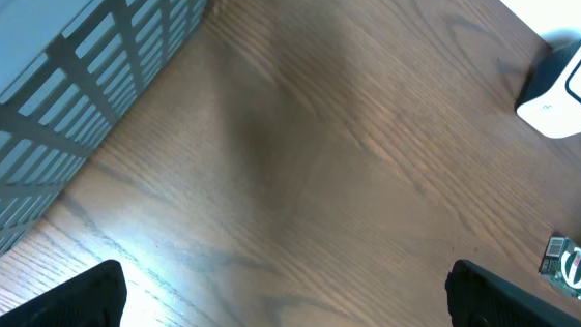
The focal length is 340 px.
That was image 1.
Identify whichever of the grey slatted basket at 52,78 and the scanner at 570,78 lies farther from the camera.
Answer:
scanner
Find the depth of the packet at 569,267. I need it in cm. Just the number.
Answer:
47.6
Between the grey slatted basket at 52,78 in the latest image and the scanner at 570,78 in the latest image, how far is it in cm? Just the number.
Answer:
57.8
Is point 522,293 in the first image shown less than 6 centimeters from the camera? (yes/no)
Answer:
no
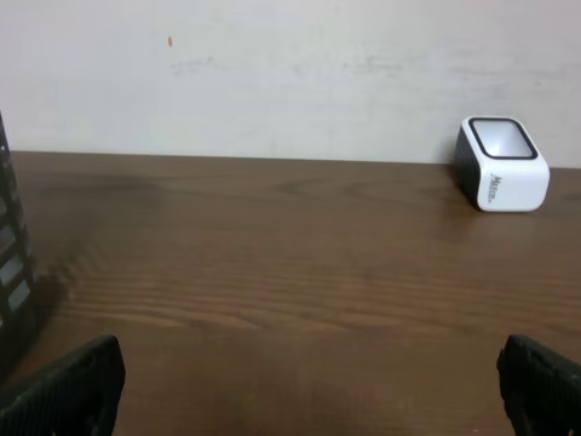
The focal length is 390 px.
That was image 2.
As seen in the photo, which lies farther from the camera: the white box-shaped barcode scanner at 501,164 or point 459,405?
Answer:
white box-shaped barcode scanner at 501,164
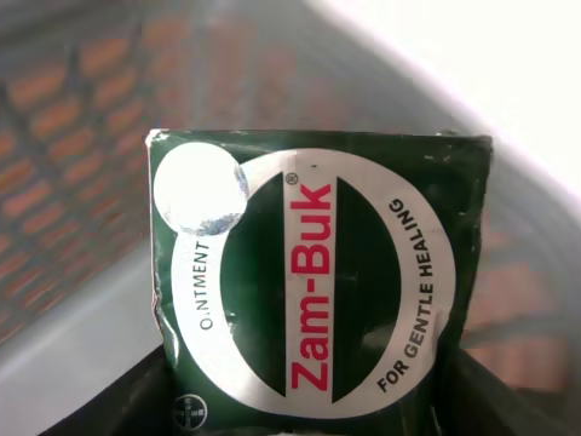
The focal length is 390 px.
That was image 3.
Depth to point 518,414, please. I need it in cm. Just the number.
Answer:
5.8
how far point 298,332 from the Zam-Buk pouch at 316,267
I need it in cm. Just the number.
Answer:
1.3
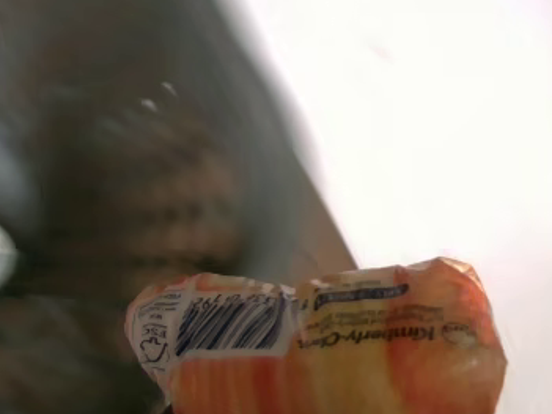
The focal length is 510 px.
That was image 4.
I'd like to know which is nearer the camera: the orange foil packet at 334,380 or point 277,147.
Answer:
orange foil packet at 334,380
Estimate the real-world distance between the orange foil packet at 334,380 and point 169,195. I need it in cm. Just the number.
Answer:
26.9
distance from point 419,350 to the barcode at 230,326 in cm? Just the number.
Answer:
2.9
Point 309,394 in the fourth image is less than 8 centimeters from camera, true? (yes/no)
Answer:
yes
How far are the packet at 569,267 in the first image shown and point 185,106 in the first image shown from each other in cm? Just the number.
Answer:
56.1
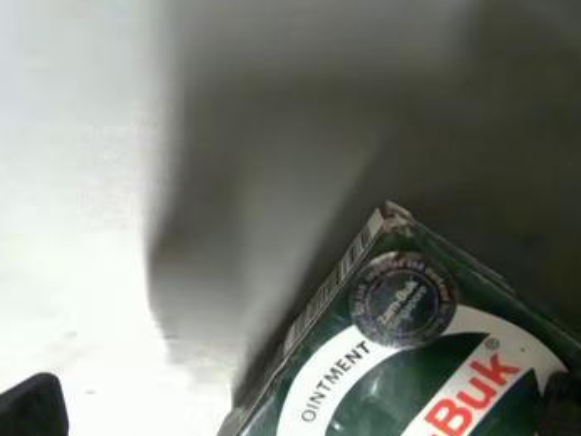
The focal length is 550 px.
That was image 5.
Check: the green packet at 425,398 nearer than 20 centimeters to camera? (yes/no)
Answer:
yes
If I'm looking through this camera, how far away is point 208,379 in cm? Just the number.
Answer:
12.0
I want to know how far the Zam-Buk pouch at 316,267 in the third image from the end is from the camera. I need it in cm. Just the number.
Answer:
7.7
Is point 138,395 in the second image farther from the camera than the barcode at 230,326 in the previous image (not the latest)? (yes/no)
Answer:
yes
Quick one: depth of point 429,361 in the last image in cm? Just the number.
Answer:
9.0
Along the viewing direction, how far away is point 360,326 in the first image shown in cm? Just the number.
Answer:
40.3
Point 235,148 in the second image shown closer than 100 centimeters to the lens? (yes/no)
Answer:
yes
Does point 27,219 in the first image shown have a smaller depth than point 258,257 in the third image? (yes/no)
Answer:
no
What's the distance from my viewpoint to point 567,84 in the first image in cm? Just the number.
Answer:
45.4
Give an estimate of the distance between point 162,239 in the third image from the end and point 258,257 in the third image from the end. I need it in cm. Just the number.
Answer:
1.9
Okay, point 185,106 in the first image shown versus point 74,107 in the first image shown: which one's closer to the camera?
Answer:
point 74,107 in the first image shown
